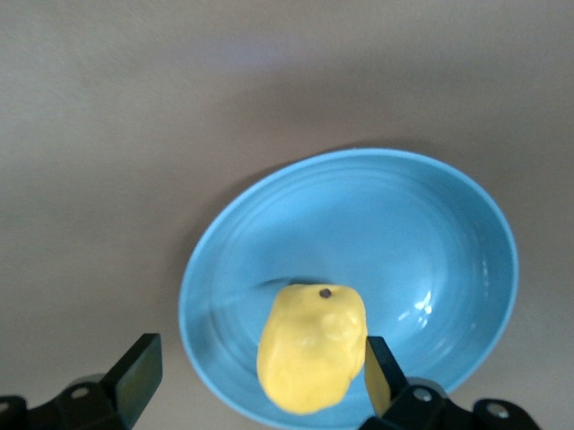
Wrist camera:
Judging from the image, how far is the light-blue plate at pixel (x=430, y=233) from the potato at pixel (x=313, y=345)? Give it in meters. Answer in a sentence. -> The distance from the light-blue plate at pixel (x=430, y=233) to the potato at pixel (x=313, y=345) is 0.098 metres.
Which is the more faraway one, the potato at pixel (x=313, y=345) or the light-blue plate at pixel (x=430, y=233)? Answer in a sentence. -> In terms of distance to the camera, between the potato at pixel (x=313, y=345) and the light-blue plate at pixel (x=430, y=233) the larger belongs to the light-blue plate.
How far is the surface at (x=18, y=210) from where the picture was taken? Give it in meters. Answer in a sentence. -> Looking through the camera, the surface at (x=18, y=210) is about 0.184 metres away.
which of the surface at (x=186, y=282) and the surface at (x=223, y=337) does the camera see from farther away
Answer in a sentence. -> Between the surface at (x=223, y=337) and the surface at (x=186, y=282), the one that lies farther from the camera is the surface at (x=223, y=337).
